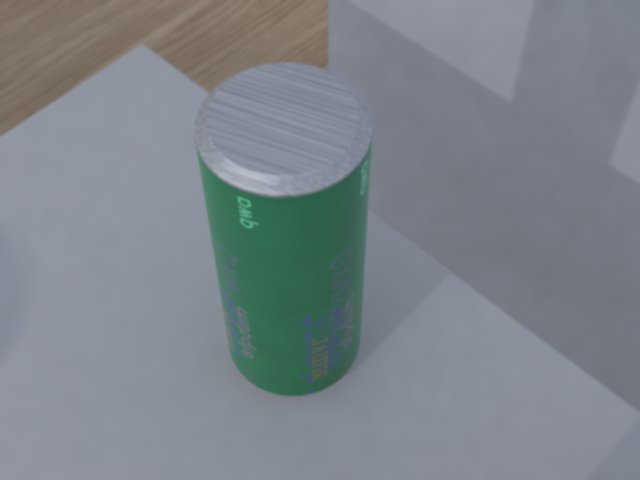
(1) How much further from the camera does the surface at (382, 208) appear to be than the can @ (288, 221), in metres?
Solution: 0.454
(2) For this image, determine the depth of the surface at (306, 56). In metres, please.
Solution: 1.721
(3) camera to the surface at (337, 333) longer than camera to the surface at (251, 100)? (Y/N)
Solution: Y
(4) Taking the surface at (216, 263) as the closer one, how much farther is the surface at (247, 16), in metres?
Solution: 1.453
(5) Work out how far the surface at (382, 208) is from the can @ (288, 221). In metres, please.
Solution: 0.458
